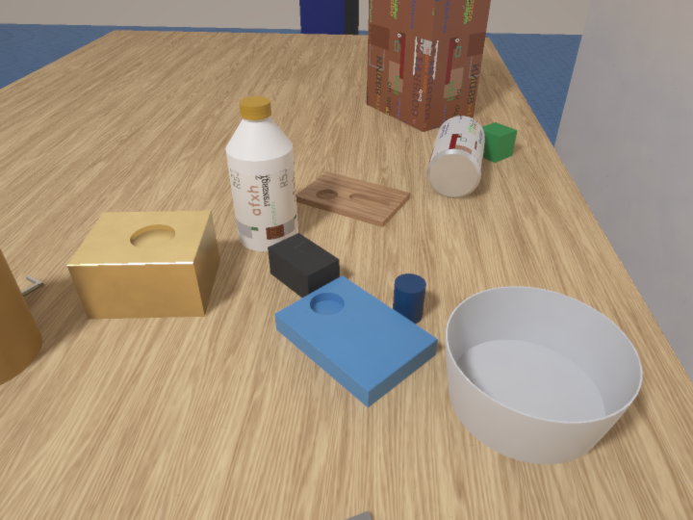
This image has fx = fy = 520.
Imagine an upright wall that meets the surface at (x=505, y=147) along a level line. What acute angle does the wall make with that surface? 0 deg
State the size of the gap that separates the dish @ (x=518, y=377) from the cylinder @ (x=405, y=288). 47 millimetres
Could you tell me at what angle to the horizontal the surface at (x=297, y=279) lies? 90 deg
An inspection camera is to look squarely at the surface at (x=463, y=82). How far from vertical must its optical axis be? 90 deg
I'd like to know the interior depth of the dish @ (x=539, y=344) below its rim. 52 millimetres
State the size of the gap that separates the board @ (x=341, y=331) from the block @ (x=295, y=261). 7 millimetres
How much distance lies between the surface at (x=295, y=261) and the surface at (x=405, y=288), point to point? 110 millimetres
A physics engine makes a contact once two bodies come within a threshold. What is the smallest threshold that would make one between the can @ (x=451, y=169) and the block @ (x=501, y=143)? 15 millimetres
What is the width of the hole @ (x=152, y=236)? 40 millimetres
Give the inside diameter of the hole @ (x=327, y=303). 31 millimetres
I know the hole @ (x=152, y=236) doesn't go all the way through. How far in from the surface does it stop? 6 millimetres
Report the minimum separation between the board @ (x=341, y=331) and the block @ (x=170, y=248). 70 millimetres
